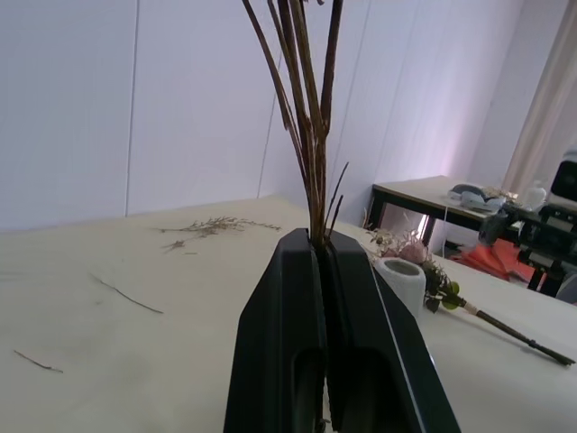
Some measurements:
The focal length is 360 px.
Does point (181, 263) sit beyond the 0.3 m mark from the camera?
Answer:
yes
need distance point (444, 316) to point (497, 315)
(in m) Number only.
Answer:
0.112
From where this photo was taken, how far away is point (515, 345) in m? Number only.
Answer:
0.493
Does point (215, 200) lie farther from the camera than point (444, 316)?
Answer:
yes
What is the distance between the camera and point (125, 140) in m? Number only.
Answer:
0.659
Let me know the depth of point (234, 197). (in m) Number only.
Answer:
0.955
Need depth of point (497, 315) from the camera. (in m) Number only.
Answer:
0.576
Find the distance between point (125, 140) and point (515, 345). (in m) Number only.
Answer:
0.714
